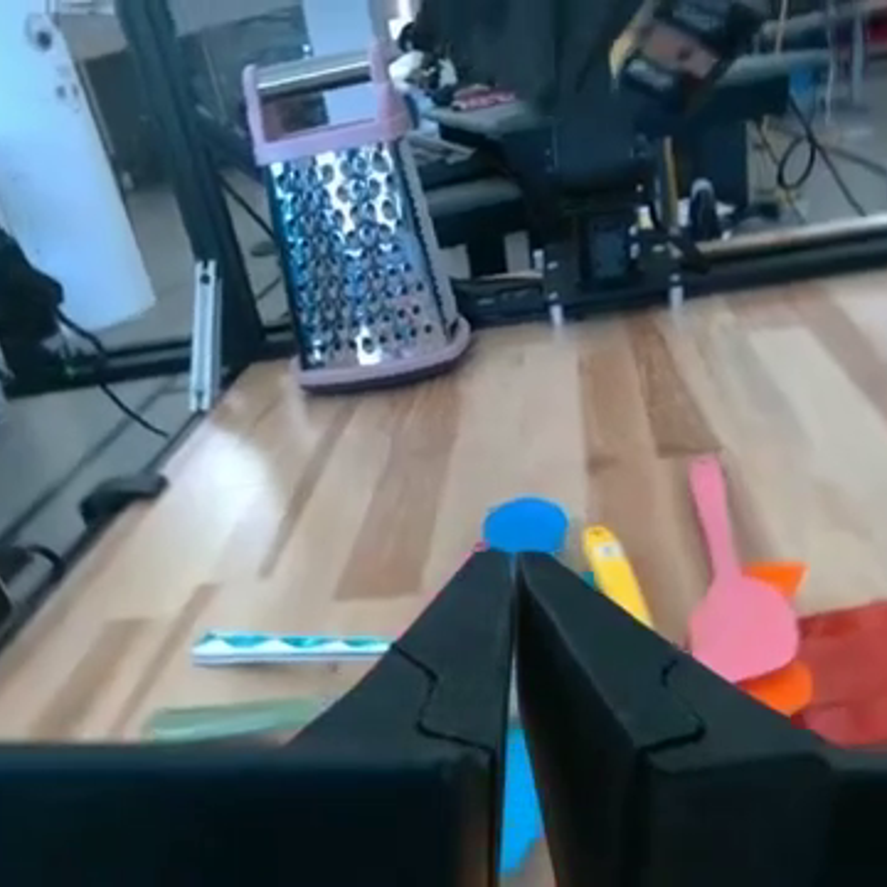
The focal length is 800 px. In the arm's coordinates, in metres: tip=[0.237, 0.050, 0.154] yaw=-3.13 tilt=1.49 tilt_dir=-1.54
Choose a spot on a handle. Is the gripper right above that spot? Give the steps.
Handle: pixel (708, 479)
Going straight down, the gripper lands: below the image
Gap right in the image ≈ 0.104 m
Gap up in the image ≈ 0.301 m
Image right, in the arm's axes = (cos(yaw), sin(yaw)) = (cos(-3.13), sin(-3.13)) = (-1.000, -0.012)
Image up, in the arm's axes = (-sin(yaw), cos(yaw)) = (0.012, -1.000)
Move = gap right × image right + gap up × image up = 0.104 × (-1.000, -0.012) + 0.301 × (0.012, -1.000) = (-0.100, -0.302) m
Goal = tip + move = (0.237, 0.050) + (-0.100, -0.302) = (0.137, -0.252) m
Length of the move = √((-0.100)² + (-0.302)²) = 0.318 m
Lined up (within 0.02 m)? 0.318 ≥ 0.02, so no
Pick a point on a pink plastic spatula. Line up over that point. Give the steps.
Pink plastic spatula: pixel (745, 619)
Going straight down, the gripper lands: below the image
Gap right in the image ≈ 0.077 m
Gap up in the image ≈ 0.157 m
Image right, in the arm's axes = (cos(yaw), sin(yaw)) = (cos(-3.13), sin(-3.13)) = (-1.000, -0.012)
Image up, in the arm's axes = (-sin(yaw), cos(yaw)) = (0.012, -1.000)
Move = gap right × image right + gap up × image up = 0.077 × (-1.000, -0.012) + 0.157 × (0.012, -1.000) = (-0.075, -0.158) m
Goal = tip + move = (0.237, 0.050) + (-0.075, -0.158) = (0.162, -0.108) m
Length of the move = √((-0.075)² + (-0.158)²) = 0.175 m
Lined up before moving (within 0.02 m)? 0.175 ≥ 0.02, so no
